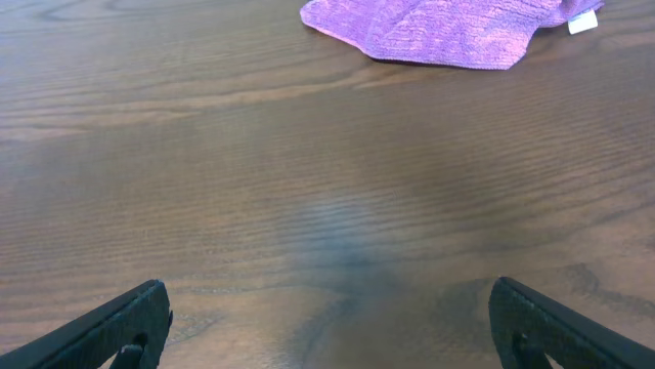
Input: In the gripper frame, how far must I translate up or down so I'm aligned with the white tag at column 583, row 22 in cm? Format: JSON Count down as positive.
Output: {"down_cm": -8.0}
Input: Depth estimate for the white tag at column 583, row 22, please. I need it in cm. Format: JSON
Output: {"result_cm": 30.1}
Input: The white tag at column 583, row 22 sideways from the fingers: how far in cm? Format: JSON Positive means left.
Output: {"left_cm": -23.6}
